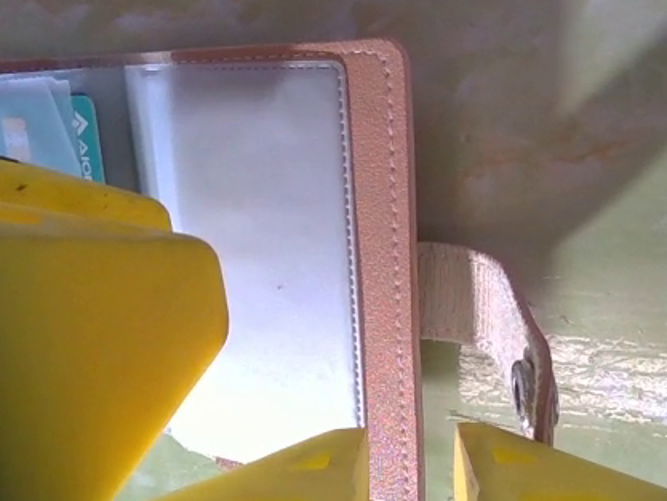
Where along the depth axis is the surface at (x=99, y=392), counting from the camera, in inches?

2.6 in

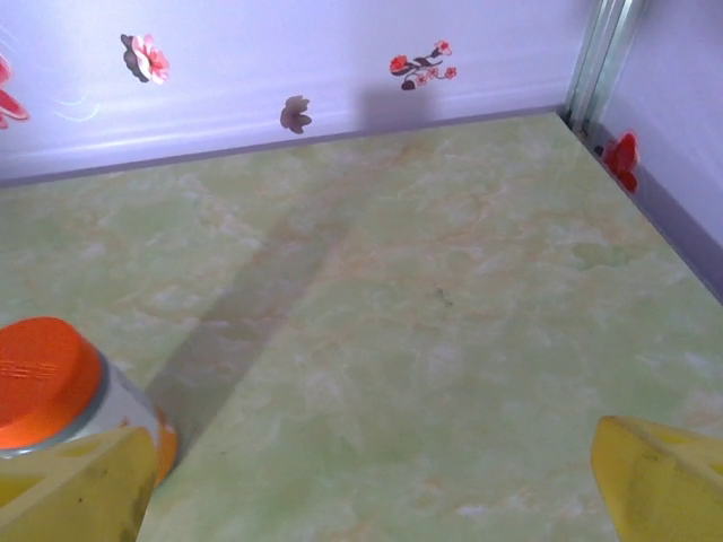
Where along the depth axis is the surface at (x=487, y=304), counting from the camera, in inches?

12.4 in

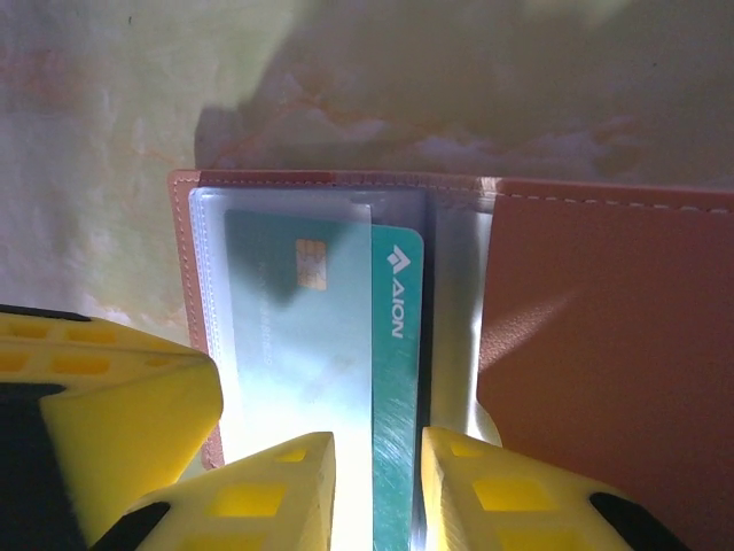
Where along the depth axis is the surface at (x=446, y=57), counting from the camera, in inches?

3.4 in

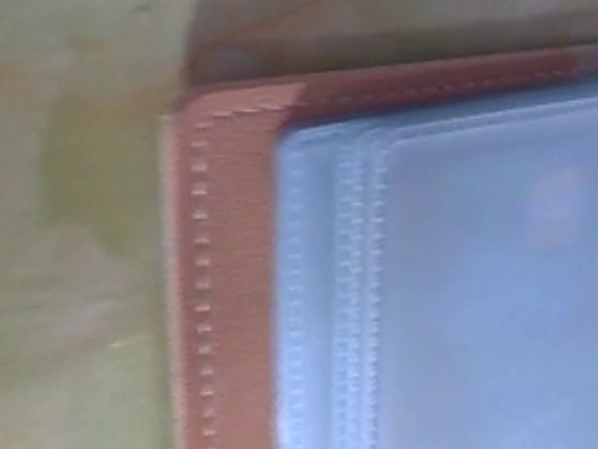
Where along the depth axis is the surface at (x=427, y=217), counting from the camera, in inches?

4.2 in

